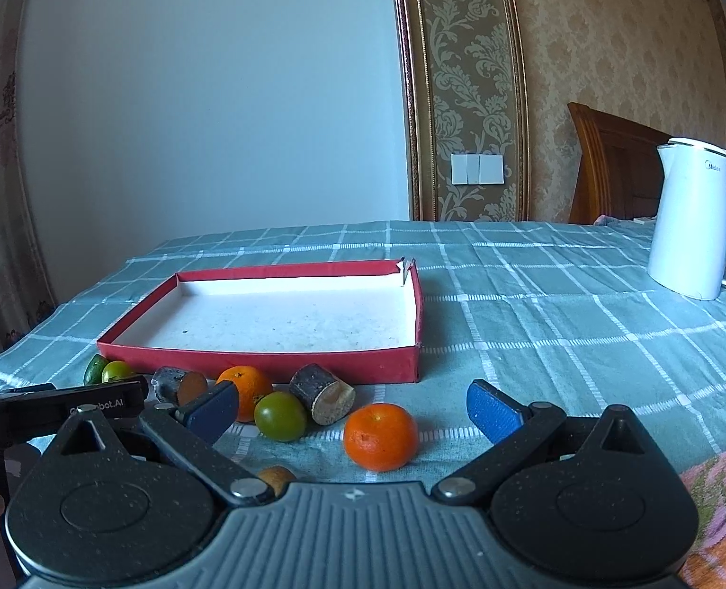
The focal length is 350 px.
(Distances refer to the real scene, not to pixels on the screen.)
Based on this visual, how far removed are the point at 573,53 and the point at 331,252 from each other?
3.891ft

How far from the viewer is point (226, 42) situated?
742 mm

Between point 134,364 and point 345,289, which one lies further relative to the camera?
point 345,289

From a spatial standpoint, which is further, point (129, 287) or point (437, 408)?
point (129, 287)

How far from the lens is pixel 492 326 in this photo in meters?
0.34

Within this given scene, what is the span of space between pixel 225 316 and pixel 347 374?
194 mm

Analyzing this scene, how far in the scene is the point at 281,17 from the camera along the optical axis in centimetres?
73.3

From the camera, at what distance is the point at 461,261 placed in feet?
1.68

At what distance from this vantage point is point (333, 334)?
1.134ft

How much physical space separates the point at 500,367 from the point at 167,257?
0.65 meters

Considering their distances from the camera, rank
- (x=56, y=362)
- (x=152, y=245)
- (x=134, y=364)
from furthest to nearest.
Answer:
(x=152, y=245), (x=56, y=362), (x=134, y=364)

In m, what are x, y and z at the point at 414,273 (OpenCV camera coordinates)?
(0.057, -0.024, 0.392)

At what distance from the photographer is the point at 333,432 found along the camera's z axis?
22.7 cm

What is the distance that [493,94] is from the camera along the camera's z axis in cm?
86.4

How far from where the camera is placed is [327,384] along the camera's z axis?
0.23 meters

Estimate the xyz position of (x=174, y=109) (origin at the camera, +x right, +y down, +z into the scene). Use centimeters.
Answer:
(-52.0, -52.0, 78.9)

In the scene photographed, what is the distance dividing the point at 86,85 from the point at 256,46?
21.58 inches

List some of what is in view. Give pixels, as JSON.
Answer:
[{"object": "white electric kettle", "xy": [691, 219]}, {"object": "brownish fruit", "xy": [276, 478]}]
